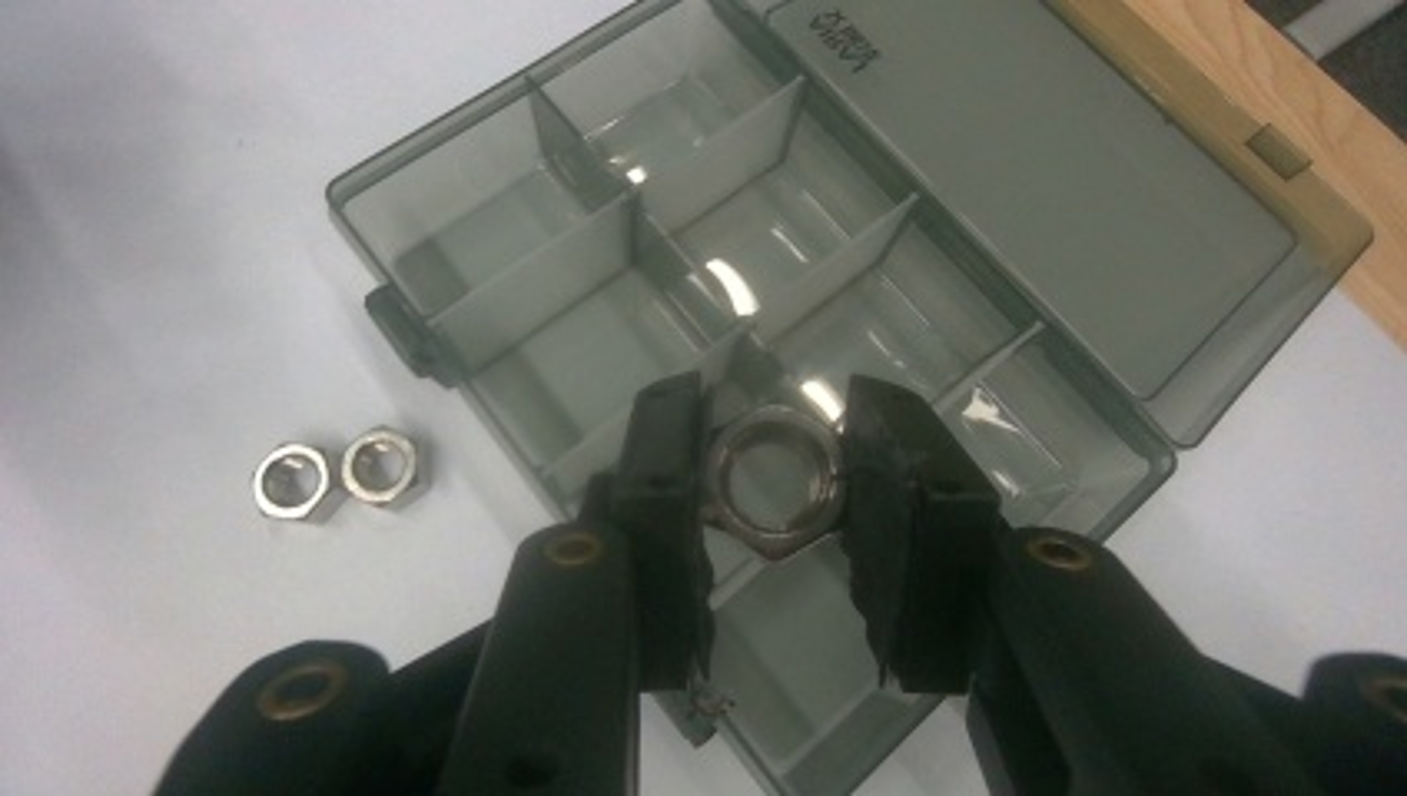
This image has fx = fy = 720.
**Question:** Compute the depth of the shiny steel hex nut at (383, 459) in camera coordinates. Give it in cm.
**Answer:** around 20.9 cm

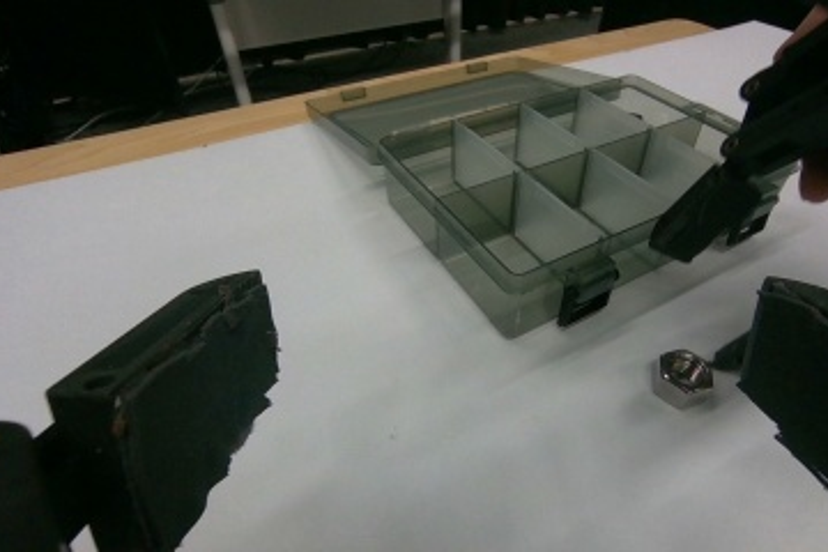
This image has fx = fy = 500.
**Question:** Compute the depth of the dark translucent compartment box at (537, 180) in camera coordinates. Give it in cm.
**Answer:** around 24.6 cm

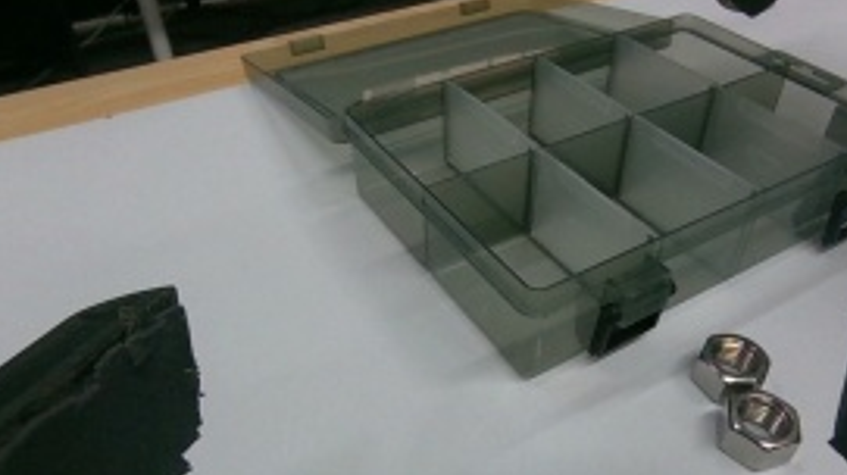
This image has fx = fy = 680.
**Question:** Compute the depth of the dark translucent compartment box at (607, 164) in camera coordinates. Give it in cm.
**Answer:** around 27.9 cm

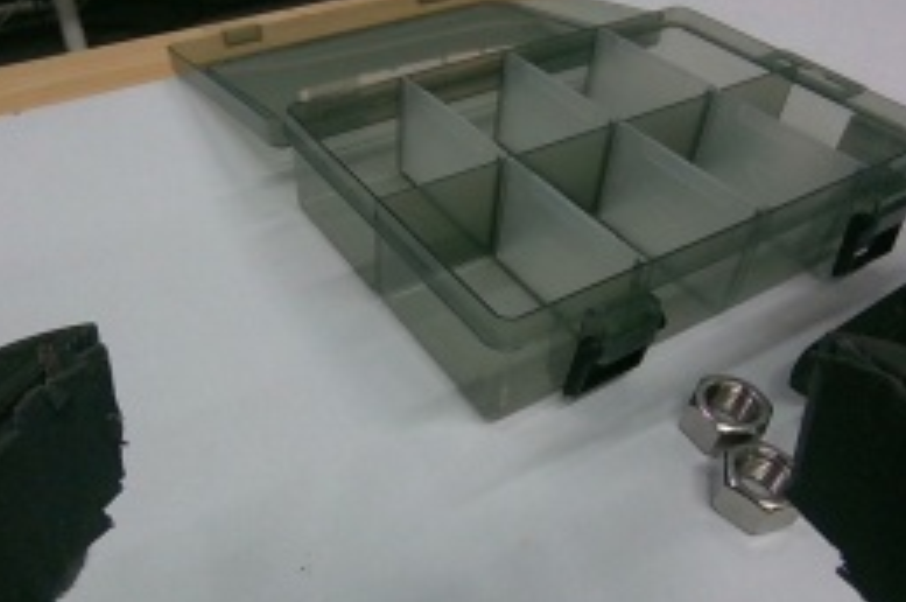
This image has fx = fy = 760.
**Question:** Compute the depth of the nut at (729, 411) in camera coordinates. Give it in cm.
**Answer:** around 20.9 cm

